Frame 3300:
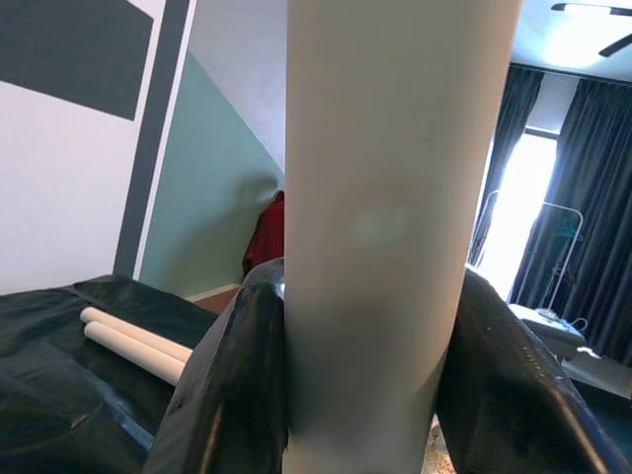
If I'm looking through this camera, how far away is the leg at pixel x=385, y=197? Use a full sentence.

The leg at pixel x=385, y=197 appears at a camera distance of 5.7 cm.

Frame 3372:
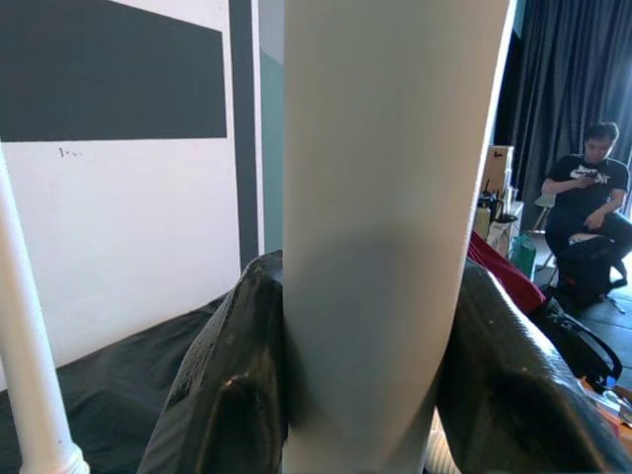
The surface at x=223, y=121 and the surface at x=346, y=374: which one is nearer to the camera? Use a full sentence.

Between the surface at x=223, y=121 and the surface at x=346, y=374, the one closer to the camera is the surface at x=346, y=374.

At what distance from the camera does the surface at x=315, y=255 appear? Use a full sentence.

The surface at x=315, y=255 appears at a camera distance of 6.1 cm.

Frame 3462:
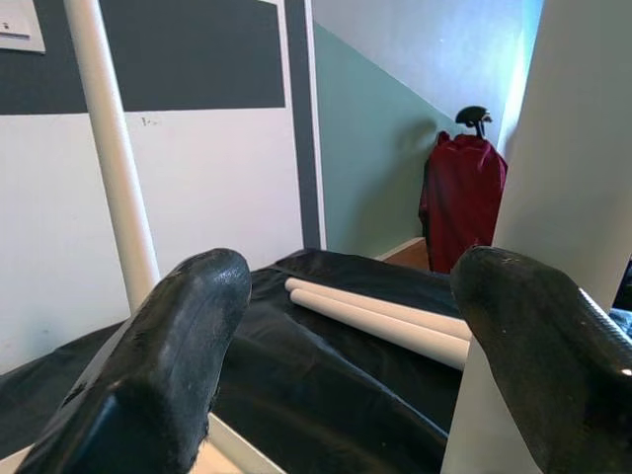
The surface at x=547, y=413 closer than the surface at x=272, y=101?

Yes.

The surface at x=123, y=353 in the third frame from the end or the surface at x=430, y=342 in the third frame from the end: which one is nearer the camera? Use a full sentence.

Measured from the camera, the closer of the surface at x=123, y=353 in the third frame from the end and the surface at x=430, y=342 in the third frame from the end is the surface at x=430, y=342 in the third frame from the end.

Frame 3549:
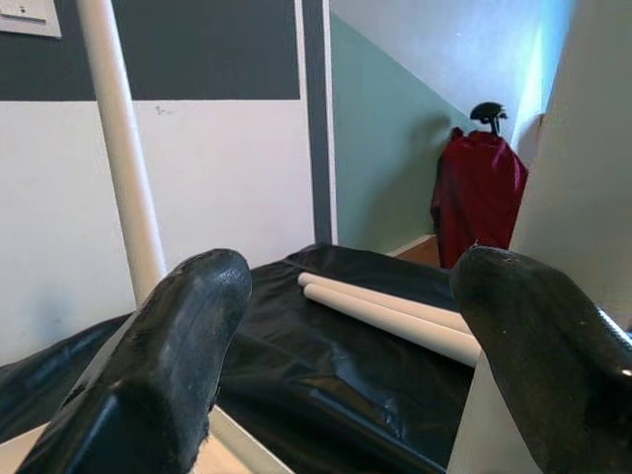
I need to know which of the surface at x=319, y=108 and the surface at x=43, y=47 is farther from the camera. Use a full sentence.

Of the surface at x=319, y=108 and the surface at x=43, y=47, the more distant from the viewpoint is the surface at x=319, y=108.

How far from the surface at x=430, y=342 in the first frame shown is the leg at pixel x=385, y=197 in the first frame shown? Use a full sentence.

The distance from the leg at pixel x=385, y=197 in the first frame shown to the surface at x=430, y=342 in the first frame shown is 2.5 cm.

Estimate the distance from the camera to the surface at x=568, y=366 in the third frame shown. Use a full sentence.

The image puts the surface at x=568, y=366 in the third frame shown at a depth of 6.2 cm.

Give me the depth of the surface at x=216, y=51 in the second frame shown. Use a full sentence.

The camera is separated from the surface at x=216, y=51 in the second frame shown by 87.1 cm.

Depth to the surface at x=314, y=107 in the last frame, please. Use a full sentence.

From the look of it, the surface at x=314, y=107 in the last frame is 100.7 cm from the camera.

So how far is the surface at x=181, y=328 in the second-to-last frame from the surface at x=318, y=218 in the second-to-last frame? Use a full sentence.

The surface at x=181, y=328 in the second-to-last frame and the surface at x=318, y=218 in the second-to-last frame sit about 101.7 cm from each other.

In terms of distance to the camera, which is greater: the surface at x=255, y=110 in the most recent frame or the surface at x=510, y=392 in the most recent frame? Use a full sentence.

Between the surface at x=255, y=110 in the most recent frame and the surface at x=510, y=392 in the most recent frame, the greater distance from the camera belongs to the surface at x=255, y=110 in the most recent frame.

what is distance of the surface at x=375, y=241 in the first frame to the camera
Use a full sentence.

The surface at x=375, y=241 in the first frame has a depth from the camera of 5.9 cm.

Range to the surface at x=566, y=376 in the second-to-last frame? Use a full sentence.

The surface at x=566, y=376 in the second-to-last frame sits 6.2 cm from the camera.

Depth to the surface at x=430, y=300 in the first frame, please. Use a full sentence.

From the lens, the surface at x=430, y=300 in the first frame is about 6.1 cm away.

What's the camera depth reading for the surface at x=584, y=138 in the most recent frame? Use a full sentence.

The surface at x=584, y=138 in the most recent frame lies at roughly 8.1 cm from the camera.

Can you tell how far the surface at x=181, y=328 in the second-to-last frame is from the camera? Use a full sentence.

The scene depth at the surface at x=181, y=328 in the second-to-last frame is 6.6 cm.

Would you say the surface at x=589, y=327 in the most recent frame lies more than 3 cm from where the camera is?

Yes.

